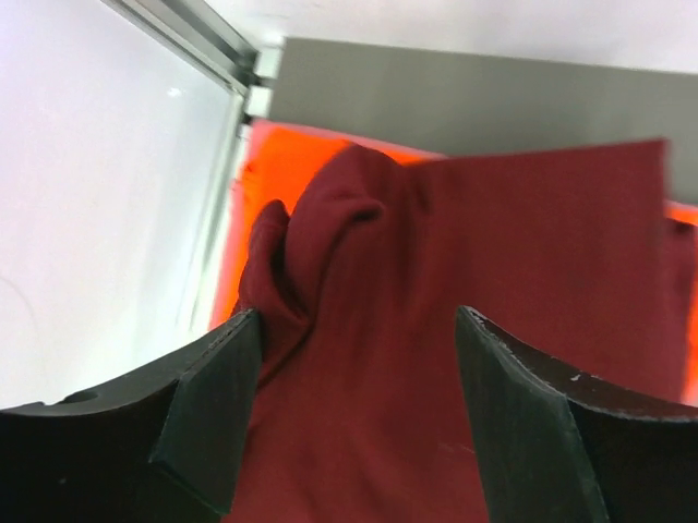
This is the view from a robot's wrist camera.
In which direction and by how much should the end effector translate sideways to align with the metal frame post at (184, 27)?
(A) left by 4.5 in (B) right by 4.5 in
A
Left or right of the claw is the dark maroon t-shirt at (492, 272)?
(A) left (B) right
B
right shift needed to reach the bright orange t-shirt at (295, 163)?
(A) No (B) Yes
A
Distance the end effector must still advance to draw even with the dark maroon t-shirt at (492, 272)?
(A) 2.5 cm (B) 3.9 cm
B
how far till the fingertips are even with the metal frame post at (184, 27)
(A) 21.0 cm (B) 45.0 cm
A
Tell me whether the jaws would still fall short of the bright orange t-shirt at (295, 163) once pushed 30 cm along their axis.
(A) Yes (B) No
B
